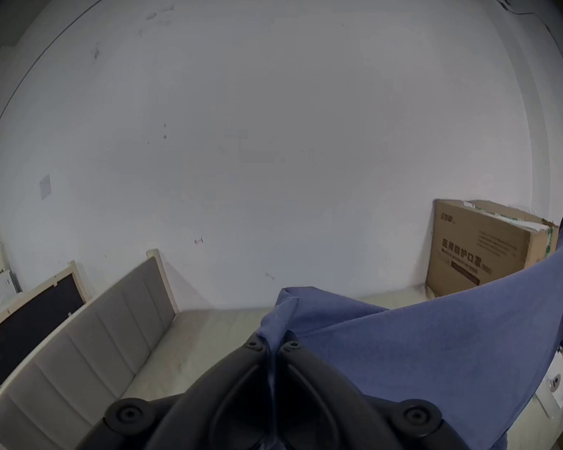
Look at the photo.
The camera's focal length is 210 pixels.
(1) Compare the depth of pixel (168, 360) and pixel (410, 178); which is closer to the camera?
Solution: pixel (168, 360)
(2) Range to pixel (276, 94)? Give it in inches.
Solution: 32.1
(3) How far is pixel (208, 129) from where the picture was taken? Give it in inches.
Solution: 33.5
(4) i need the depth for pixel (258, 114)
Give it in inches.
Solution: 33.0
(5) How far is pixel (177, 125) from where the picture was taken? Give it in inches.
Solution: 33.1
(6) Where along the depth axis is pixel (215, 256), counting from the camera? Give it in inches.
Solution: 38.8
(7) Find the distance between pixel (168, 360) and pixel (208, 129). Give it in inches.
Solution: 41.1
